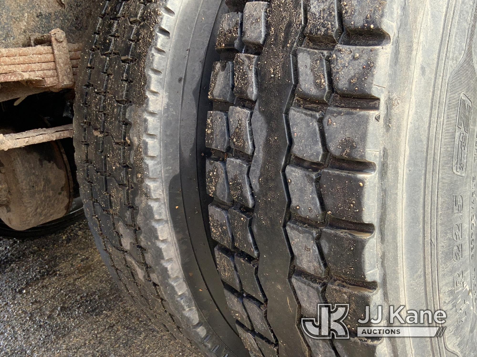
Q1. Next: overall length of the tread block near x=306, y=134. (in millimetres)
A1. 50mm

